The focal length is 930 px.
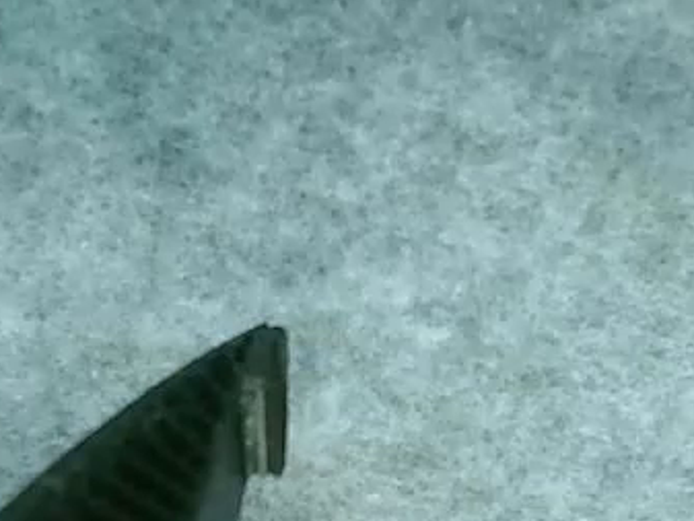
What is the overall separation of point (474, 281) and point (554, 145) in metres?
0.025

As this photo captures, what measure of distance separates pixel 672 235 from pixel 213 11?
7.7 centimetres

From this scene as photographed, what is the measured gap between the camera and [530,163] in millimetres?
138

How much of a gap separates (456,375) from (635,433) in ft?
0.107

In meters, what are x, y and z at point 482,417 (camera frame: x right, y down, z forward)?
(0.023, 0.026, 0.157)

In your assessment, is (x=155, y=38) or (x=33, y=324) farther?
(x=33, y=324)

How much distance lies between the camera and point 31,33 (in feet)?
0.428

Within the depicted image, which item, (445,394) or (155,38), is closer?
(155,38)

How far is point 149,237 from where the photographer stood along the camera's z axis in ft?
0.472

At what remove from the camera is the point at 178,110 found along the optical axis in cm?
13.5

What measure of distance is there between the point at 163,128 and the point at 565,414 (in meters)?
0.081

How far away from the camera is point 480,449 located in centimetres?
16.0

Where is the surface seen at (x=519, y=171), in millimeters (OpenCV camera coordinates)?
(26, -13, 139)

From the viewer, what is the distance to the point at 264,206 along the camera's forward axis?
142 mm

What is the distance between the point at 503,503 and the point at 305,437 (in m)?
0.037

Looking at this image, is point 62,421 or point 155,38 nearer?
point 155,38

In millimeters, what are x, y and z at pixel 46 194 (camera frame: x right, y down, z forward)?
(-46, -10, 141)

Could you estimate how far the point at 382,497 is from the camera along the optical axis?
0.537ft

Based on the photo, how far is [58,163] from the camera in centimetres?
13.9

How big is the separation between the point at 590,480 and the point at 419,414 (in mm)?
33

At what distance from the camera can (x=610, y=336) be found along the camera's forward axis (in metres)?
0.151
